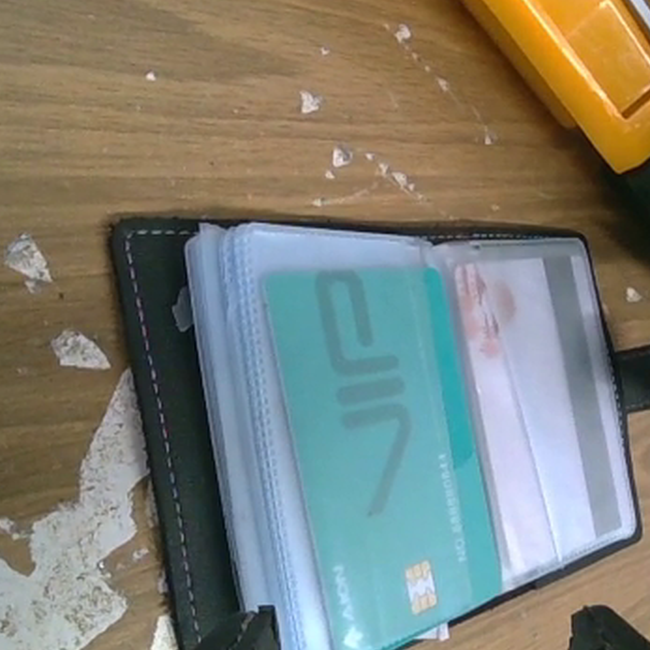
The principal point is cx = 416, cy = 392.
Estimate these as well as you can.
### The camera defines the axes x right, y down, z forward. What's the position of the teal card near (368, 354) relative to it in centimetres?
-1.1, -0.8, 16.8

